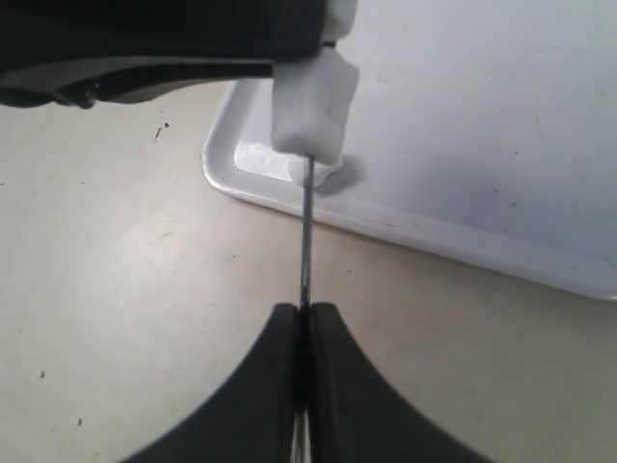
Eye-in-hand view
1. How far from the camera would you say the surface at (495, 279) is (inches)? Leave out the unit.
8.9
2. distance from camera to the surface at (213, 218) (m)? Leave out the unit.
0.298
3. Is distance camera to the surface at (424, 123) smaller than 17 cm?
no
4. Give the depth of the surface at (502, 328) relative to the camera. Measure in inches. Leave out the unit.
8.6
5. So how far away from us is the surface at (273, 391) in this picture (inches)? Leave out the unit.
3.1
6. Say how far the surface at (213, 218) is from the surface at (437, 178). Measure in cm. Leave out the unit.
13.8
